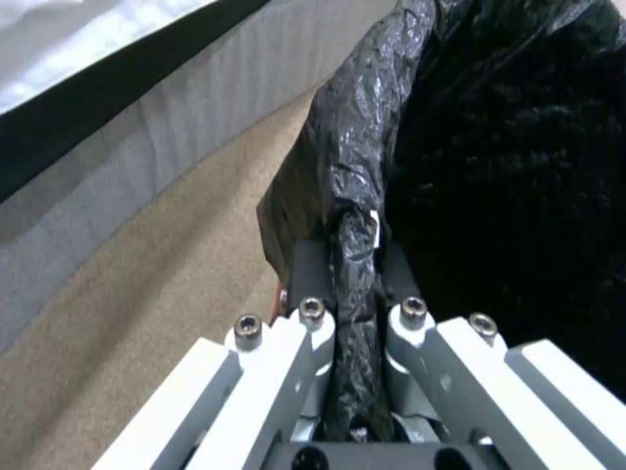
Q1. How far apart, point to point, are the surface at (107, 347) and the surface at (144, 339) in inches? Reply in plain English.
A1. roughly 1.7in

Q2. How far back from the lens is the surface at (107, 347) in inches? Reply in plain English.
A2. The depth is 15.6in.

Q3. What's the depth of the surface at (413, 343) in this frame in inches? Reply in plain English.
A3. 3.2in from the camera.

Q4. For this image, determine the depth of the surface at (144, 339). In inches, please. Reply in plain English.
A4. Its depth is about 16.1in.

Q5. How far away from the viewer does the surface at (469, 48) sit in inches? Reply in plain English.
A5. Estimated at 6.1in.

Q6. Compute the depth of the surface at (521, 228) in camera coordinates. In inches, please. Reply in plain English.
A6. About 8.2in.

Q7. Need the camera-distance difference: the surface at (92, 167) minus the surface at (413, 26). In inches, please. Reply in plain English.
A7. By about 9.9in.

